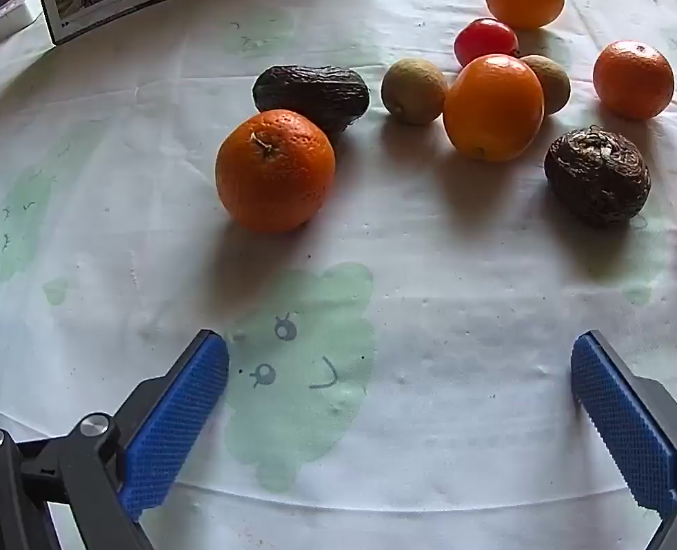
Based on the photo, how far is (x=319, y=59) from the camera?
7.41 inches

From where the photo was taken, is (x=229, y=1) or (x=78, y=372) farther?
(x=229, y=1)

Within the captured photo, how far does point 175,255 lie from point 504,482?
12.5cm

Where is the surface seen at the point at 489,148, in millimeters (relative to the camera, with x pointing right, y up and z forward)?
(50, 42, 131)

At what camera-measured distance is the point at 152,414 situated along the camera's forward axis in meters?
0.083

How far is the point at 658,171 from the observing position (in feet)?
0.440

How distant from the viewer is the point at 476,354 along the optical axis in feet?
0.371

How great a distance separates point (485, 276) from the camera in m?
0.124

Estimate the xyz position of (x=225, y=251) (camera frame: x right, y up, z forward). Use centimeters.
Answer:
(-3.8, 0.7, 14.0)

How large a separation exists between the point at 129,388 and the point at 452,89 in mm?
148

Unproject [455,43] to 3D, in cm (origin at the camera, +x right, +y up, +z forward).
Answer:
(5.1, 10.4, 16.6)

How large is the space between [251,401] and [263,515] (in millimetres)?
33

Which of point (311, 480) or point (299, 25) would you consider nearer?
point (311, 480)

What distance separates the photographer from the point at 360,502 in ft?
0.324

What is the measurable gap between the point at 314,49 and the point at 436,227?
0.124 m

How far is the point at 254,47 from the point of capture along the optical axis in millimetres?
202

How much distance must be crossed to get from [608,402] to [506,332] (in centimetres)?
3.8

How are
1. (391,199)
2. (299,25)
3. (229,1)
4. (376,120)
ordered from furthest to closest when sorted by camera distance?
(229,1) → (299,25) → (376,120) → (391,199)

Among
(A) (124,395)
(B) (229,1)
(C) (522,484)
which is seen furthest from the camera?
(B) (229,1)

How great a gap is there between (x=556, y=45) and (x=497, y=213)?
5.02 inches

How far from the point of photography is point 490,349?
11.3cm

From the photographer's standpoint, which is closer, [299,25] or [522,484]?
[522,484]

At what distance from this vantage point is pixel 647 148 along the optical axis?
0.140m
